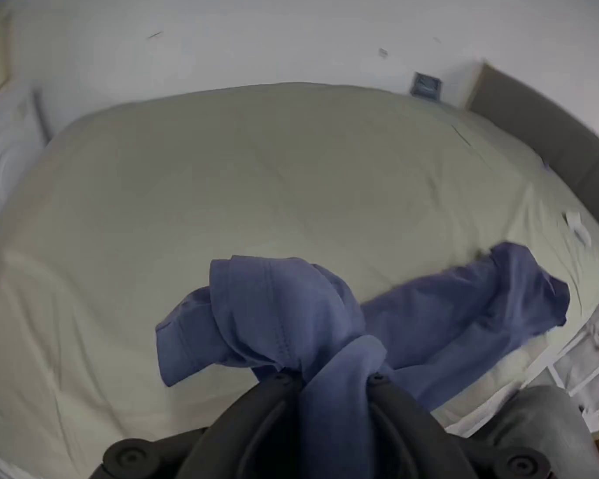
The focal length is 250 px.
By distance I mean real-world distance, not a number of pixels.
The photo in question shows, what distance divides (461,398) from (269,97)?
2.974 ft

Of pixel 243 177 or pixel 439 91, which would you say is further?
pixel 439 91

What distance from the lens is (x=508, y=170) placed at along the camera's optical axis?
0.55 metres

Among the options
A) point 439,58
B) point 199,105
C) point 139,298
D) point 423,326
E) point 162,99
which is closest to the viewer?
point 423,326

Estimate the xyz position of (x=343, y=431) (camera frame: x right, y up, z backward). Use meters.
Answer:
(0.013, -0.067, -0.069)

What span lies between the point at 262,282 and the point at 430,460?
0.10m

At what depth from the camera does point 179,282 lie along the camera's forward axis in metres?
0.29

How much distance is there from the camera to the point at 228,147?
0.50m

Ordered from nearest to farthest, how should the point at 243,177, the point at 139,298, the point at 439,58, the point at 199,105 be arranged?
the point at 139,298
the point at 243,177
the point at 199,105
the point at 439,58

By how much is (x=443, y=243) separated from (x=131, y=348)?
0.45m

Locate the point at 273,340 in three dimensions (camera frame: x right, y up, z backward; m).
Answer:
(-0.012, -0.044, -0.104)

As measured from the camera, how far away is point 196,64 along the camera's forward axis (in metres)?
0.81

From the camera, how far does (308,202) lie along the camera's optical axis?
0.38m

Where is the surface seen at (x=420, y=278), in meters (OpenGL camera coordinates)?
(0.153, -0.048, -0.285)

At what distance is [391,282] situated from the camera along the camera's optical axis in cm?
29.3

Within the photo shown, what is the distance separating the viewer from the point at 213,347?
0.359 ft

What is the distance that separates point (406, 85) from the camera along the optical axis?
40.96 inches

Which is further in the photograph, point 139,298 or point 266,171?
point 266,171

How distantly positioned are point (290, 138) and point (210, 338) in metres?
0.50

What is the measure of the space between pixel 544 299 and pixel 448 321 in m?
0.17

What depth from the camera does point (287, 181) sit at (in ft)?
1.38

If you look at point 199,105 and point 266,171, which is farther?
point 199,105

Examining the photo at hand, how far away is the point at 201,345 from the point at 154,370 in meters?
0.18
